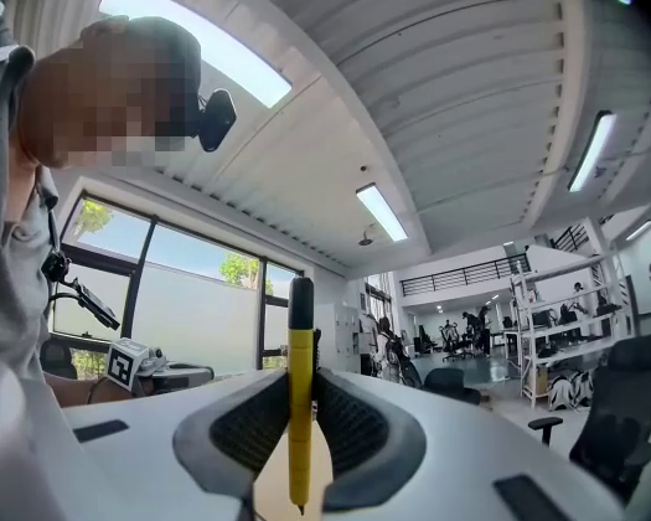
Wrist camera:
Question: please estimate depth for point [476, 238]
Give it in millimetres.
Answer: 3114 mm

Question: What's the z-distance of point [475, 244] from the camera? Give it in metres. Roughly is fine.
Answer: 3.13 m

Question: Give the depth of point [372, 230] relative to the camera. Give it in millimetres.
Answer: 3015 mm

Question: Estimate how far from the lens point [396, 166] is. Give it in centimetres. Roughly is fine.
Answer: 162 cm

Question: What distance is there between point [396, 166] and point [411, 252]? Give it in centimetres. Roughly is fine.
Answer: 241 cm

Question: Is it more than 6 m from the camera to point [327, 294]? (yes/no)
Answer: no

